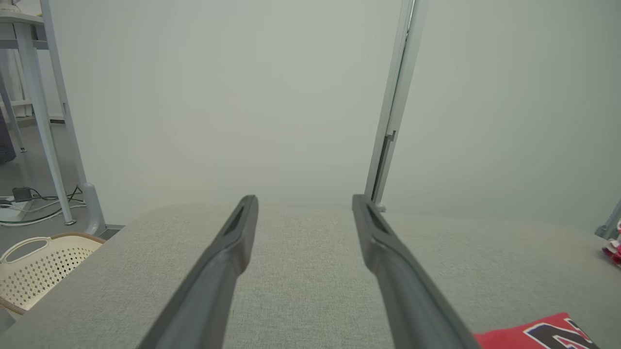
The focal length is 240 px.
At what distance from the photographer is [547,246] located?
0.450m

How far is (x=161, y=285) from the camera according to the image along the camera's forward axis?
0.945 feet

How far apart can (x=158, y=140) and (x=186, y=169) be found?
0.124 meters

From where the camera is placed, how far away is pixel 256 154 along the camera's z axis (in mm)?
794

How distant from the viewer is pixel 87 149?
774 millimetres

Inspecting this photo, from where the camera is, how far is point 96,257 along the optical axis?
34.2 centimetres

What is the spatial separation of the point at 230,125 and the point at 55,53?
54.6 cm

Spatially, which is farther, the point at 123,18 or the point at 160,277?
the point at 123,18

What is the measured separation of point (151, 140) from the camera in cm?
76.6

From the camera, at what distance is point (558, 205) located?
89.3 centimetres

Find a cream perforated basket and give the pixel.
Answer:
(34, 271)

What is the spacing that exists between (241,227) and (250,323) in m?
0.218

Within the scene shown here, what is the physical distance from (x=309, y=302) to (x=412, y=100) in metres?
0.690

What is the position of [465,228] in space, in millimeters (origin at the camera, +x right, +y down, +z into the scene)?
(323, 91, 492)

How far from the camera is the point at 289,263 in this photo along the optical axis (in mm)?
340

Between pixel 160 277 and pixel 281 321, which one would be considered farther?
pixel 160 277

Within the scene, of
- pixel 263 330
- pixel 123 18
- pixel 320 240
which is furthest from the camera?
pixel 123 18

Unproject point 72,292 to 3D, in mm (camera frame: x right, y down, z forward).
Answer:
(-293, 132, 276)
